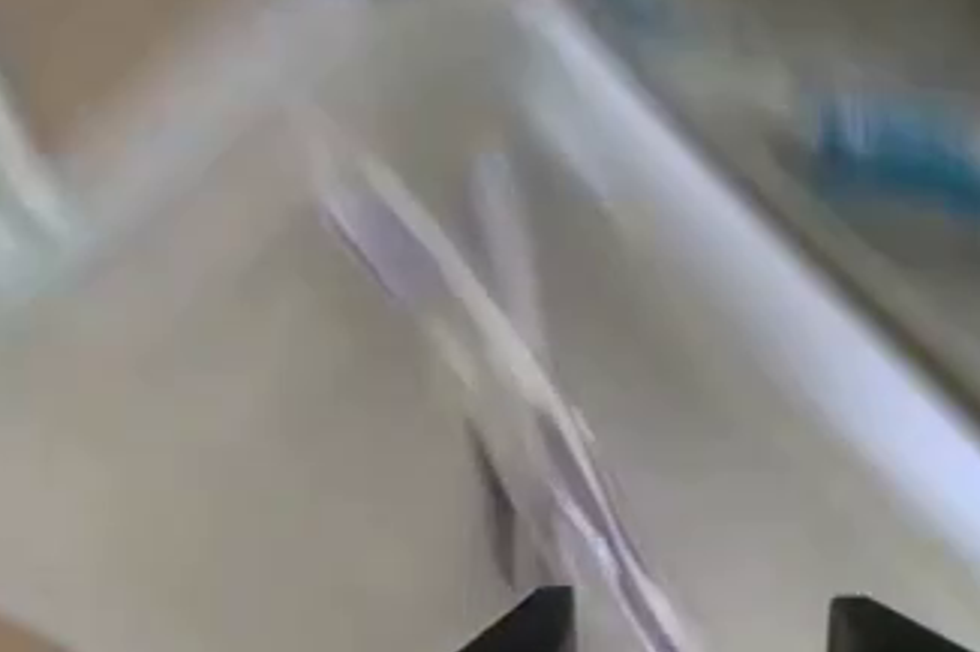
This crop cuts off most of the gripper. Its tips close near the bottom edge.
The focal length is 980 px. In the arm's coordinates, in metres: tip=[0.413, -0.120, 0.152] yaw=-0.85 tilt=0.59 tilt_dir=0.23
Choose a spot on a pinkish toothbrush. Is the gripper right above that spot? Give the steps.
Pinkish toothbrush: pixel (545, 485)
Where the gripper would land: (496, 630)
Error right in the image ≈ 0.010 m
Error up in the image ≈ 0.034 m
Image right, in the arm's axes = (cos(yaw), sin(yaw)) = (cos(-0.85), sin(-0.85)) = (0.660, -0.751)
Image up, in the arm's axes = (-sin(yaw), cos(yaw)) = (0.751, 0.660)
Move = error right × image right + error up × image up = 0.010 × (0.660, -0.751) + 0.034 × (0.751, 0.660) = (0.032, 0.015) m
Goal = tip + move = (0.413, -0.120) + (0.032, 0.015) = (0.445, -0.105) m
Length of the move = √(0.032² + 0.015²) = 0.035 m
Lined up (within 0.02 m)? 0.035 ≥ 0.02, so no
